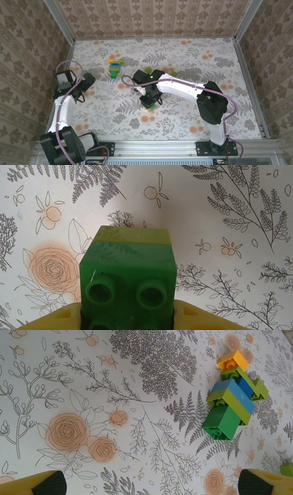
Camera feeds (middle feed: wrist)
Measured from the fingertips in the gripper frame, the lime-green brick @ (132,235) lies 0.1 inches to the right, 1.1 inches up and 0.6 inches forward.
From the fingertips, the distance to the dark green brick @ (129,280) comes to 1.0 inches.
